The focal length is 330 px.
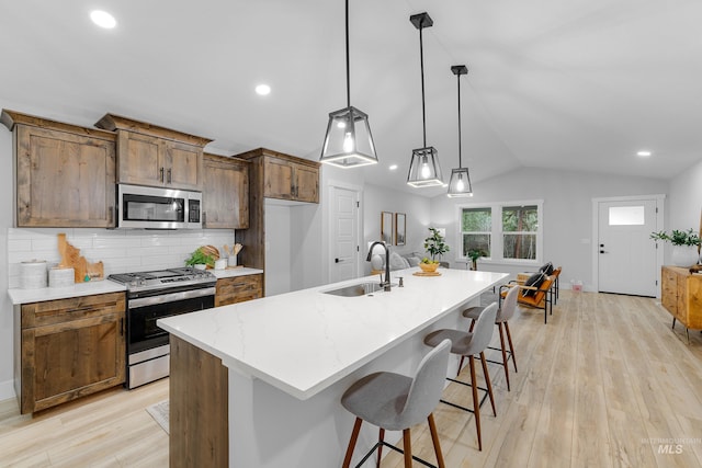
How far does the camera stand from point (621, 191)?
6750mm

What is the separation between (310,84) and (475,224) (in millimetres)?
6684

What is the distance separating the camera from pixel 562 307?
19.1ft

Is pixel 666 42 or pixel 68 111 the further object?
pixel 68 111

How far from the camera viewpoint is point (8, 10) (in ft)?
6.44

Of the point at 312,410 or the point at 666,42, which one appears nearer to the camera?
the point at 312,410

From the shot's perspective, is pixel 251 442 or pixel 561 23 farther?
pixel 561 23

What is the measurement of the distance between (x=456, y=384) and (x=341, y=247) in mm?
2514

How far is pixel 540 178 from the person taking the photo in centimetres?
771

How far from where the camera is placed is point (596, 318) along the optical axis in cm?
511

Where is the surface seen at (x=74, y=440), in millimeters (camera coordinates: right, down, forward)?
(-1825, 1359, 2207)

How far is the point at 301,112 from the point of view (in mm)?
3648

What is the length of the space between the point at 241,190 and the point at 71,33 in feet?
6.86

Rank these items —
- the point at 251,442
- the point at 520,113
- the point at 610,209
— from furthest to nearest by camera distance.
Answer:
the point at 610,209
the point at 520,113
the point at 251,442

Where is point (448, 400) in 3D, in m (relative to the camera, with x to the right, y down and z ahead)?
(0.77, 1.33, 2.66)

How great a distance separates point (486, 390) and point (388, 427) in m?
1.60

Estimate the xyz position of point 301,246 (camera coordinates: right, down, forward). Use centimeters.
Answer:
(-72, 17, 481)

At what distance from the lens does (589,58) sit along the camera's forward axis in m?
2.56

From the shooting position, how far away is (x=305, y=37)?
2.64 meters

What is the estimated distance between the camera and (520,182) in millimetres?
7957

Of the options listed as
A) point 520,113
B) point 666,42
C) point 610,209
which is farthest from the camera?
point 610,209

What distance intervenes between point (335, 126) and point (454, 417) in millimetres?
2202

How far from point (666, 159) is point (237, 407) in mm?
6477
